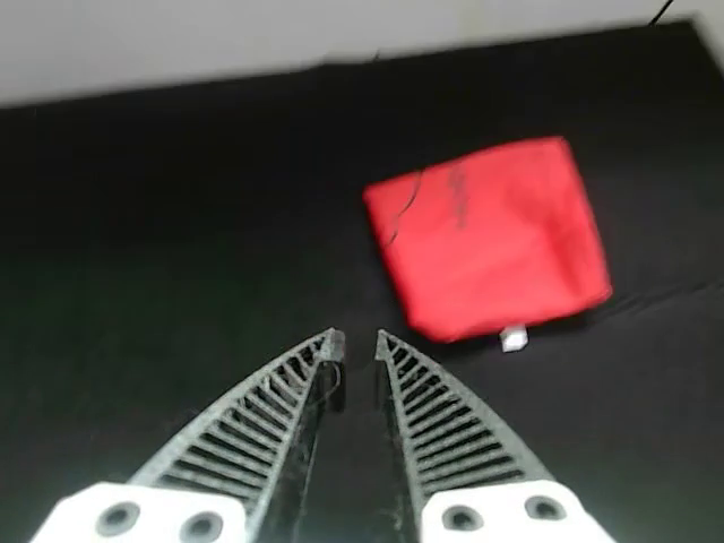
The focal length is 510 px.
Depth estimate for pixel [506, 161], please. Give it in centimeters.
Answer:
44.9
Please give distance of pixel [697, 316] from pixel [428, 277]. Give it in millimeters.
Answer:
216
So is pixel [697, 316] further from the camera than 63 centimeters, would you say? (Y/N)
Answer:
N.
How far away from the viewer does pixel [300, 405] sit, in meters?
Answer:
0.104
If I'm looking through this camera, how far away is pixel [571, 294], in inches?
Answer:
15.5
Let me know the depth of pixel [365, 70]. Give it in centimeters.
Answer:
54.4
